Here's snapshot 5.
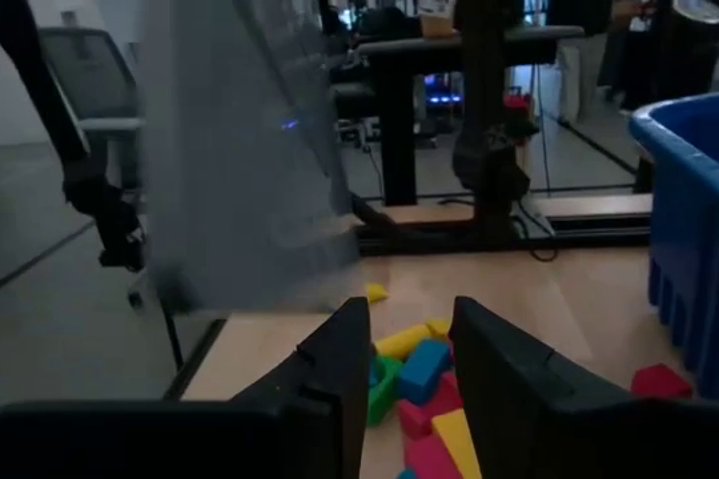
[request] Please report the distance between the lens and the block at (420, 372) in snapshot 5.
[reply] 15.4 in
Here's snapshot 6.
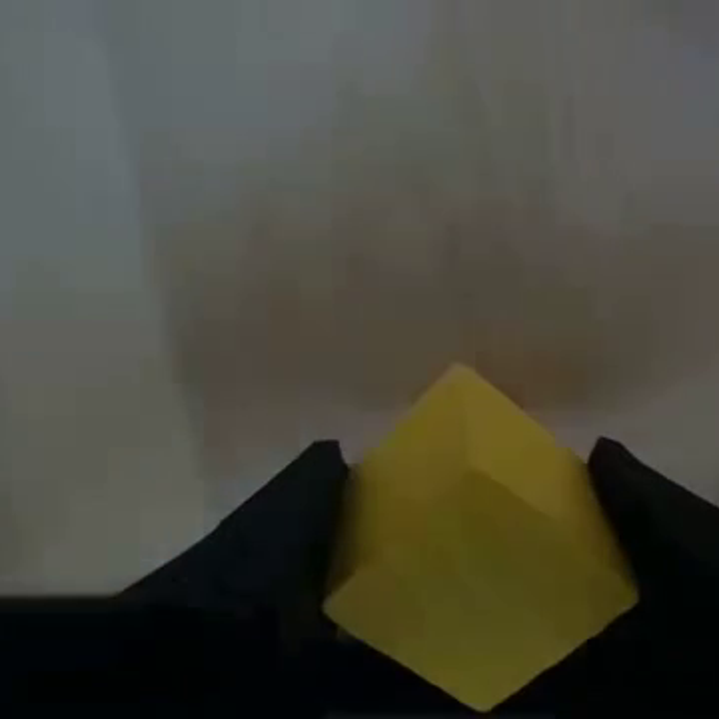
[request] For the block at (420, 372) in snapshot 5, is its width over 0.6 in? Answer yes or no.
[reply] Yes
